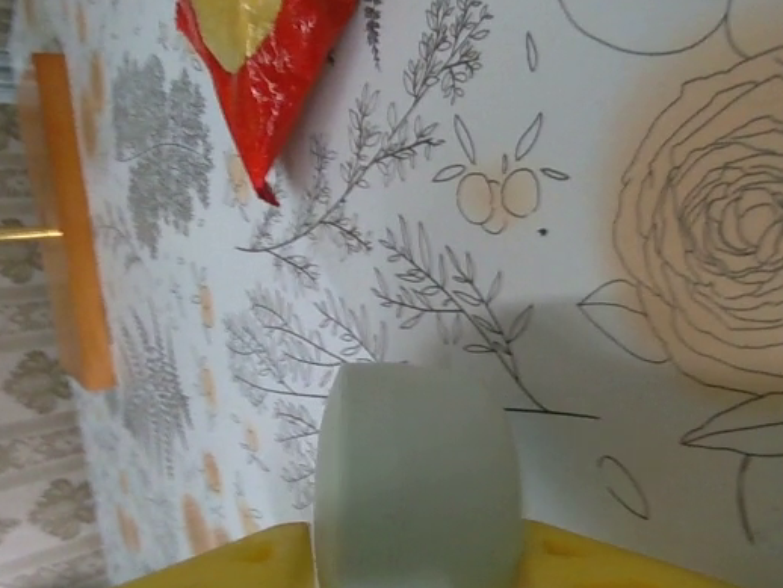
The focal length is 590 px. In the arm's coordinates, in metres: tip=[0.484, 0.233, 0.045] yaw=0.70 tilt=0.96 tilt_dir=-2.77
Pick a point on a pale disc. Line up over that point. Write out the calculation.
Pale disc: pixel (417, 516)
Spot straight below the gripper: (524, 501)
Offset right in the picture: about 0.014 m (as if seen from straight overhead; perspective puts the point's pixel left of the landing spot)
Offset up in the picture: about 0.014 m (as if seen from straight overhead; perspective puts the point's pixel below the landing spot)
Picture right, in the arm's axes = (cos(yaw), sin(yaw)) = (cos(0.70), sin(0.70)) = (0.765, 0.644)
Picture up, in the arm's axes = (-sin(yaw), cos(yaw)) = (-0.644, 0.765)
Move = offset right * picture right + offset up * picture up = 0.014 * (0.765, 0.644) + 0.014 * (-0.644, 0.765) = (0.002, 0.020) m
Target = tip + move = (0.484, 0.233) + (0.002, 0.020) = (0.486, 0.253) m
Length of the move = sqrt(0.002^2 + 0.020^2) = 0.02010 m
Lined up already (within 0.02 m)? 0.02010 >= 0.02, so no
